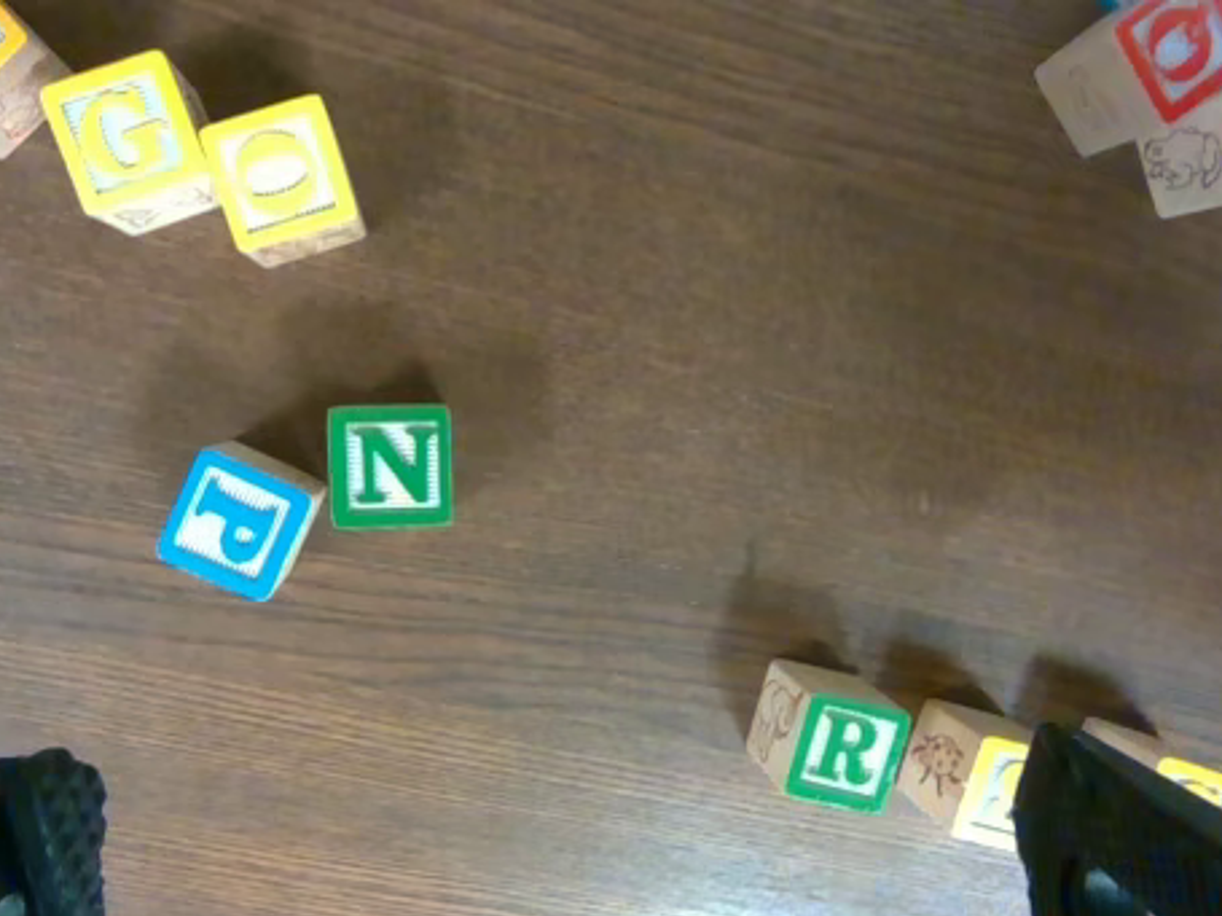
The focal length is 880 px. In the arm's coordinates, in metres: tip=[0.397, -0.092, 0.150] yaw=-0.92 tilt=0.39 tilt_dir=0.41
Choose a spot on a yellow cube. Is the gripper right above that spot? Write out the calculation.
Yellow cube: pixel (283, 186)
Spot straight below the gripper: (475, 560)
Offset right in the picture ≈ -0.047 m
Offset up in the picture ≈ 0.095 m
Picture right, in the arm's axes = (cos(yaw), sin(yaw)) = (cos(-0.92), sin(-0.92)) = (0.606, -0.796)
Picture up, in the arm's axes = (-sin(yaw), cos(yaw)) = (0.796, 0.606)
Move = offset right * picture right + offset up * picture up = -0.047 * (0.606, -0.796) + 0.095 * (0.796, 0.606) = (0.047, 0.095) m
Target = tip + move = (0.397, -0.092) + (0.047, 0.095) = (0.444, 0.003) m
Distance to move = sqrt(0.047^2 + 0.095^2) = 0.106 m
Lined up (within 0.02 m)? 0.106 >= 0.02, so no
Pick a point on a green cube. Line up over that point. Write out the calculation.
Green cube: pixel (390, 441)
Spot straight below the gripper: (475, 560)
Offset right in the picture ≈ -0.023 m
Offset up in the picture ≈ 0.035 m
Picture right, in the arm's axes = (cos(yaw), sin(yaw)) = (cos(-0.92), sin(-0.92)) = (0.606, -0.796)
Picture up, in the arm's axes = (-sin(yaw), cos(yaw)) = (0.796, 0.606)
Move = offset right * picture right + offset up * picture up = -0.023 * (0.606, -0.796) + 0.035 * (0.796, 0.606) = (0.014, 0.040) m
Target = tip + move = (0.397, -0.092) + (0.014, 0.040) = (0.411, -0.052) m
Distance to move = sqrt(0.014^2 + 0.040^2) = 0.042 m
Lined up before the move (within 0.02 m)? 0.042 >= 0.02, so no
